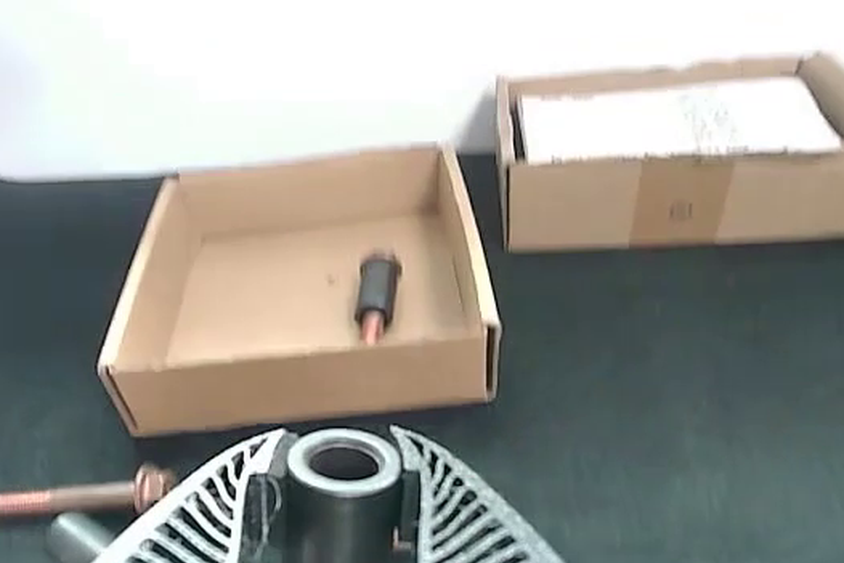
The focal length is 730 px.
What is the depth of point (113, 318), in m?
0.38
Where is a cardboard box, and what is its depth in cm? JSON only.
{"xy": [233, 329], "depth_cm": 35.6}
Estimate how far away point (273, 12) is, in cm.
41.8
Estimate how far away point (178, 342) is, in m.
0.35
